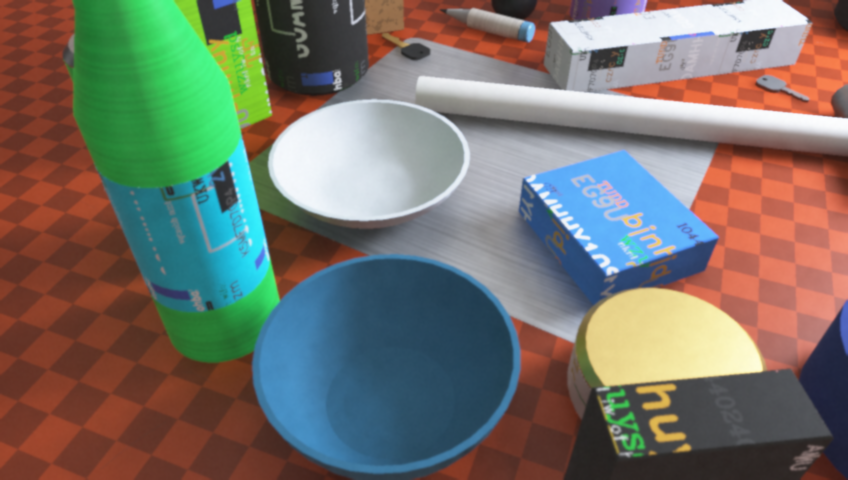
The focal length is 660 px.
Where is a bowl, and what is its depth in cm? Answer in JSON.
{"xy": [386, 366], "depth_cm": 33.2}
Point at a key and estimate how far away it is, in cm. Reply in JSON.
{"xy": [777, 87], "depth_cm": 52.5}
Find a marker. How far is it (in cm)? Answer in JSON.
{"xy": [493, 23], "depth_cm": 58.6}
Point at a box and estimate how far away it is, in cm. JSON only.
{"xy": [615, 226], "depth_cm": 37.0}
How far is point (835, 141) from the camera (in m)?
0.449
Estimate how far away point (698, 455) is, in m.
0.210
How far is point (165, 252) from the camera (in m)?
0.284
